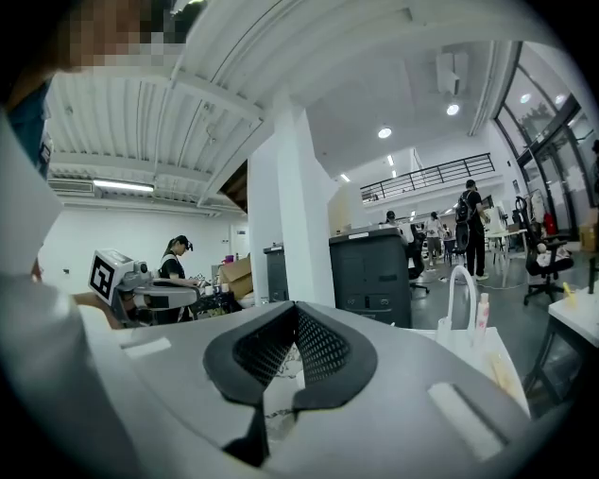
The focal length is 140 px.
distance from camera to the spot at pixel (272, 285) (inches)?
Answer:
57.2 in.
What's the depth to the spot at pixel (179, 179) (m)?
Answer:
2.329 m.
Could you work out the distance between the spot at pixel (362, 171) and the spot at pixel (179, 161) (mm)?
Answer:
6567 mm.
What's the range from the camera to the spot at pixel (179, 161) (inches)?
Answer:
70.1 in.
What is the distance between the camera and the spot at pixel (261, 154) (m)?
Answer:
1.883 m.
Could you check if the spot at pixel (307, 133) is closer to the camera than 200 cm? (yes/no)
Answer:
Yes.
